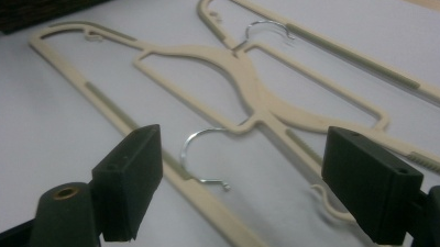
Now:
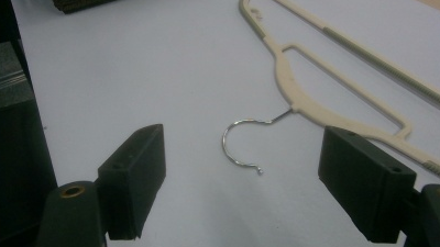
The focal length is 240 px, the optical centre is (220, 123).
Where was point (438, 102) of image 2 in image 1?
[412, 88]
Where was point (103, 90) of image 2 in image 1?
[44, 112]
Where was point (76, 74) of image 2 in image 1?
[12, 97]
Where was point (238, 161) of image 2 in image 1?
[200, 178]
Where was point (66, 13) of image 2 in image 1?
[6, 33]
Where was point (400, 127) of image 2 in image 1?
[378, 119]
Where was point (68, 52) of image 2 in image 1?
[5, 74]
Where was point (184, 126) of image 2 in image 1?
hidden
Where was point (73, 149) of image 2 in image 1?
[0, 187]
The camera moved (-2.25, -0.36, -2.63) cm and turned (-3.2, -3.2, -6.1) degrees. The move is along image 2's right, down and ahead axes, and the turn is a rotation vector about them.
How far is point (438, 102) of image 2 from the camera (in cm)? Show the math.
Match in image 1: (412, 88)
Lens distortion: small
With the camera's turn undone = (412, 88) rotated by (3.2, 3.2, 6.1) degrees = (440, 95)
Disparity in y = 95 - 102 = -7 px, too small to triangulate
Depth by eye ≈ 22.5 cm
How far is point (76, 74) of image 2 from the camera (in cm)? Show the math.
Match in image 1: (12, 97)
Lens distortion: small
With the camera's turn undone = (12, 97) rotated by (3.2, 3.2, 6.1) degrees = (37, 64)
Disparity in x = 37 - 76 = -39 px
Pixels from centre = 37 - 220 = -183 px
Depth = (focal length * move right - pixels from centre * move ahead) / disparity = (240 * (-2.25) - (-183) * (-2.63)) / (-39) = (-540 - 481.29) / (-39) = -1021.29 / (-39) = 26.2 cm
